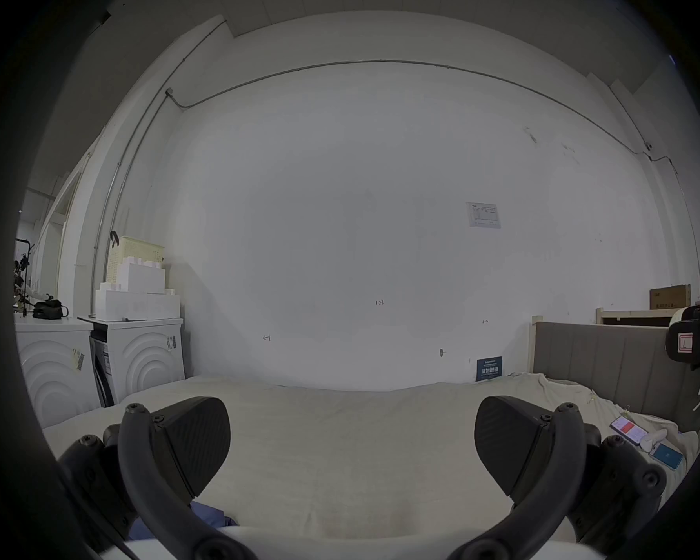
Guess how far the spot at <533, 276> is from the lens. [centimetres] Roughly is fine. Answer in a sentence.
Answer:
I'd say 109 centimeters.
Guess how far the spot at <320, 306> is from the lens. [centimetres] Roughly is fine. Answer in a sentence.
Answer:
I'd say 119 centimeters.
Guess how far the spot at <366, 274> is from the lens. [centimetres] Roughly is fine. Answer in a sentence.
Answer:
I'd say 119 centimeters.
